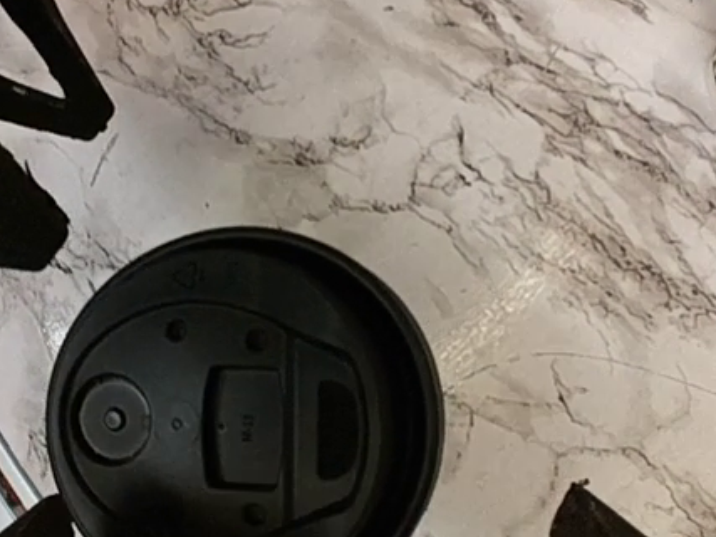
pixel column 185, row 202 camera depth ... 248 millimeters
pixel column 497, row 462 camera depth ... 219 millimeters
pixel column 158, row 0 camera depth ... 278 millimeters
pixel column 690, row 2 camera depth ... 273 millimeters
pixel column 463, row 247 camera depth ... 241 millimeters
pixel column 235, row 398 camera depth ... 109 millimeters
